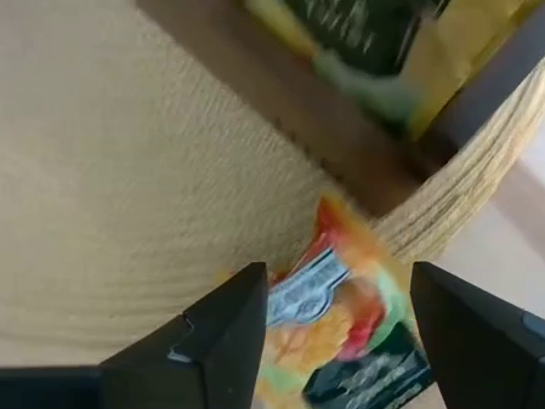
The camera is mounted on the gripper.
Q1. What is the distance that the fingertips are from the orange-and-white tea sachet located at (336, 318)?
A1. 20 millimetres

